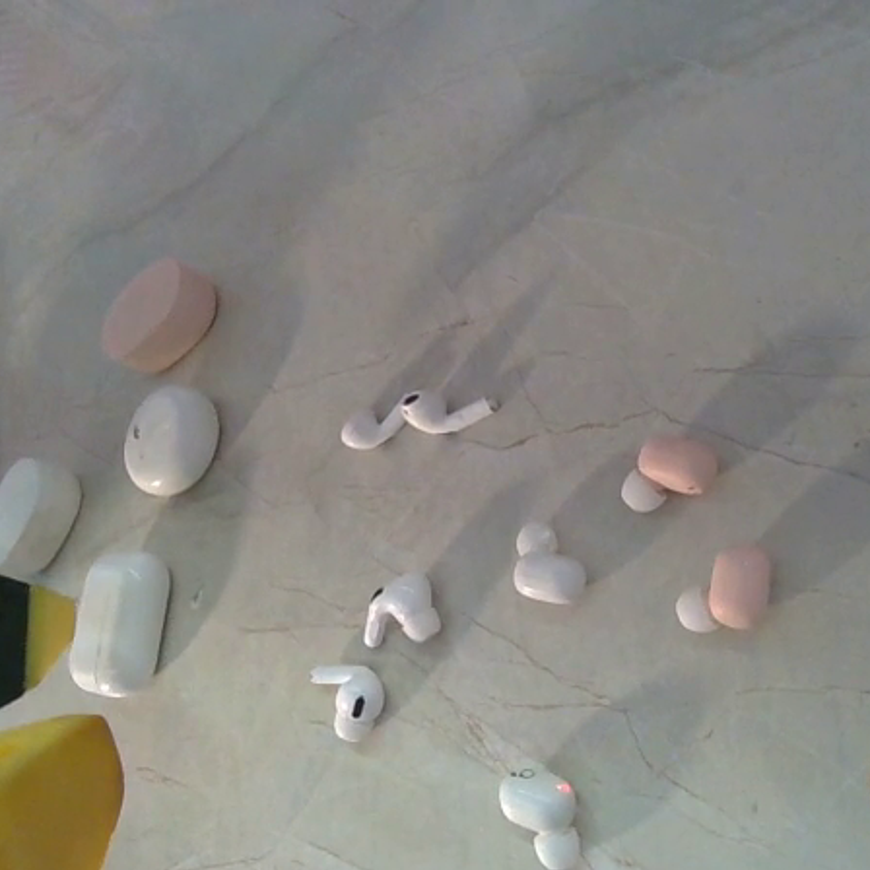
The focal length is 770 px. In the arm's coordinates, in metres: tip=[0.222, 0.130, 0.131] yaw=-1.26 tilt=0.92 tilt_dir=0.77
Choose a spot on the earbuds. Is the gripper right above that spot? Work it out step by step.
Earbuds: at (550, 575)
Spot straight below the gripper: (741, 743)
Gap right in the image ~ -0.047 m
Gap up in the image ~ 0.048 m
Image right, in the arm's axes = (cos(yaw), sin(yaw)) = (cos(-1.26), sin(-1.26)) = (0.306, -0.952)
Image up, in the arm's axes = (-sin(yaw), cos(yaw)) = (0.952, 0.306)
Move = gap right * image right + gap up * image up = -0.047 * (0.306, -0.952) + 0.048 * (0.952, 0.306) = (0.031, 0.059) m
Target = tip + move = (0.222, 0.130) + (0.031, 0.059) = (0.253, 0.189) m
Length of the move = sqrt(0.031**2 + 0.059**2) = 0.067 m
Lined up (within 0.02 m)? 0.067 >= 0.02, so no
